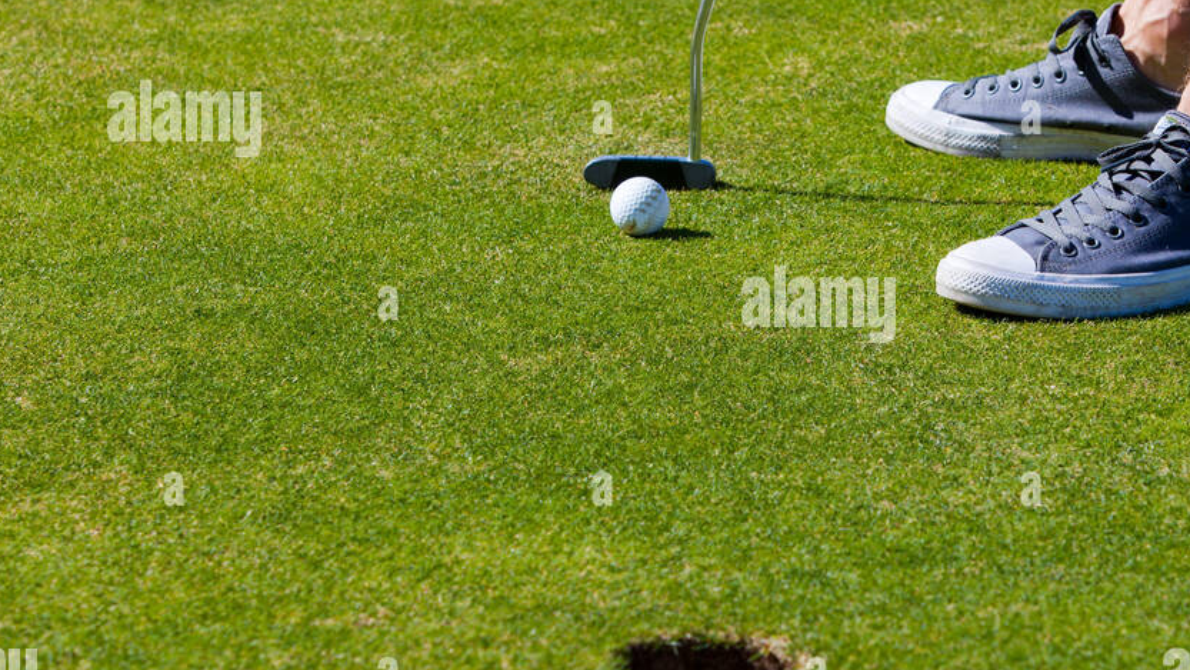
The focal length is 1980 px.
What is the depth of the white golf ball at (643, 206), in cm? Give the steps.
Endpoints: (609, 206), (670, 206)
Real span ≈ 9.9 cm
Span in the image = 670 − 609 = 61 px
Distance = focal length × real span / span in the image = 1980 × 9.9 / 61 = 321.3 cm
